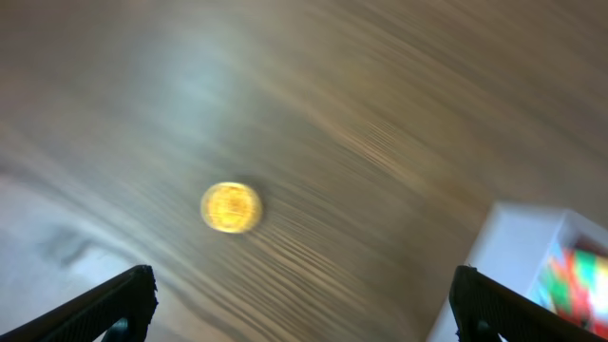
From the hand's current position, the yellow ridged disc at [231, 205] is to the left.
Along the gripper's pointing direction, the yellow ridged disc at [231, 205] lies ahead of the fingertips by 19.4 cm.
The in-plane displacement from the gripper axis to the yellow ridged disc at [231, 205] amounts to 7.4 cm to the left and 9.6 cm down.
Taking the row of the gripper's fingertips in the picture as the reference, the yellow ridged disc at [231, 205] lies above it.
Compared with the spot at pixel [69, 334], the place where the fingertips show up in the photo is higher.
